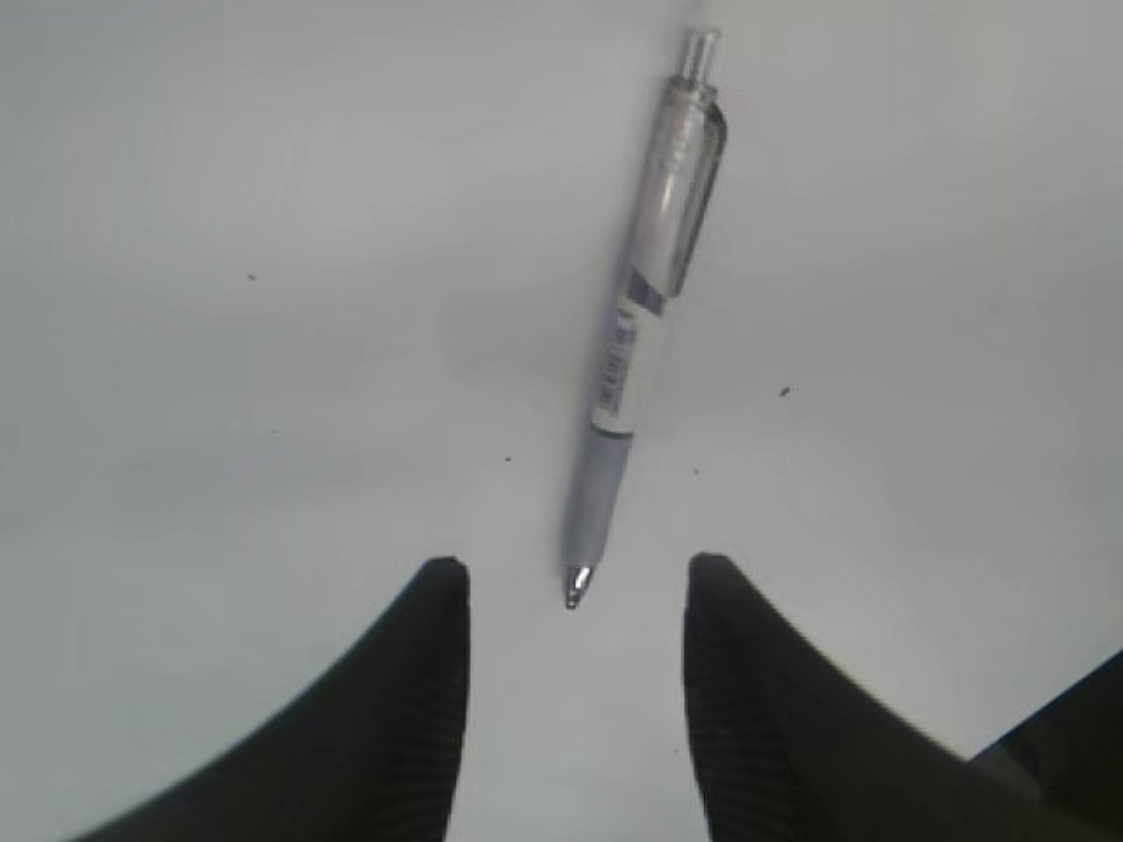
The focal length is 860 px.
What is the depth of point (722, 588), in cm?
10.6
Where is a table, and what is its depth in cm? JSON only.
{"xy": [228, 264], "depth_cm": 20.0}
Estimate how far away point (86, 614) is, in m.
0.231
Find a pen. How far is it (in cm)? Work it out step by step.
Pixel: (641, 342)
Endpoints: (608, 309), (667, 324)
Size in pixels = sqrt((667 - 608)**2 + (324 - 309)**2) = 61 px
True size ~ 1.5 cm
Distance = focal length * true size / size in pixels = 860 * 1.5 / 61 = 21.1 cm
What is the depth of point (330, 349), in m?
0.209
